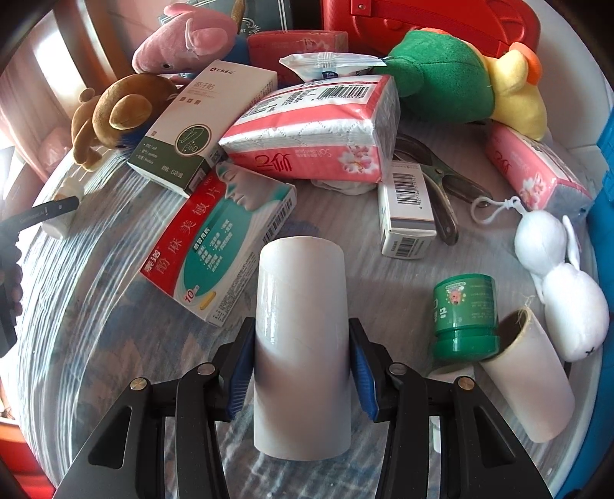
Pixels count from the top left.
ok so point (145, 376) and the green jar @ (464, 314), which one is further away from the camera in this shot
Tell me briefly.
Point (145, 376) is farther.

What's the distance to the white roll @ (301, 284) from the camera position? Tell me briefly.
Its depth is about 9.9 centimetres.

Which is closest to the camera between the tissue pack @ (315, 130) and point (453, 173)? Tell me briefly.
The tissue pack @ (315, 130).

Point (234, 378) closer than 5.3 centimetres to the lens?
no

